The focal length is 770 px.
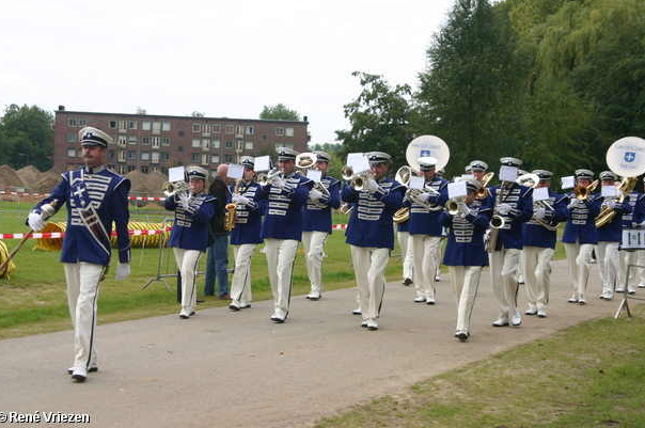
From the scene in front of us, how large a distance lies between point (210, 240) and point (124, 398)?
603 cm

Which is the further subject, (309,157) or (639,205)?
(639,205)

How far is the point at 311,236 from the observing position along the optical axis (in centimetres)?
1409

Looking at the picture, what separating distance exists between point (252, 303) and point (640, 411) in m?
7.21

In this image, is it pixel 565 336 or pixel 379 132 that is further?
pixel 379 132

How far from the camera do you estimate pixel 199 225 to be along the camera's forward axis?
1140 centimetres

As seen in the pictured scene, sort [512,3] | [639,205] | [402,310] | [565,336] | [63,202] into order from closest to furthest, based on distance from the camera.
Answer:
[63,202], [565,336], [402,310], [639,205], [512,3]

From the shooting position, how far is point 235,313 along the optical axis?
11.8 metres

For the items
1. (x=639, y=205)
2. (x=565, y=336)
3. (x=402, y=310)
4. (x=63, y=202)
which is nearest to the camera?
(x=63, y=202)

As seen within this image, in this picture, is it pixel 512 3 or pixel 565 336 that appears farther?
pixel 512 3

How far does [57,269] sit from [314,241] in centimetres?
590

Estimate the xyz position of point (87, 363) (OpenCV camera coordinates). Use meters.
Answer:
(-2.25, 1.43, 7.42)

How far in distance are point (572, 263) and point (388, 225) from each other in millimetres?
5306

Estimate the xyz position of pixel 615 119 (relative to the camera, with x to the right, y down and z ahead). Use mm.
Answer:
(19294, -6255, 50811)

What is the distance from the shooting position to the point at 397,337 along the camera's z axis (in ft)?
33.2

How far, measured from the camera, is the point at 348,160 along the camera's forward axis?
10.3 metres

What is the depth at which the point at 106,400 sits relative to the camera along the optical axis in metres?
6.64

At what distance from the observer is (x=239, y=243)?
486 inches

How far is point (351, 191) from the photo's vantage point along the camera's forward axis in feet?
35.1

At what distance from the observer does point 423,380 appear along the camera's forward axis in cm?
767

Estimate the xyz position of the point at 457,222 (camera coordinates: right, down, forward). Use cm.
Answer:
(179, 11, 1025)

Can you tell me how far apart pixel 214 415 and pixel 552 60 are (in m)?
47.8

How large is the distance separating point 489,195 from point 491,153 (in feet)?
110
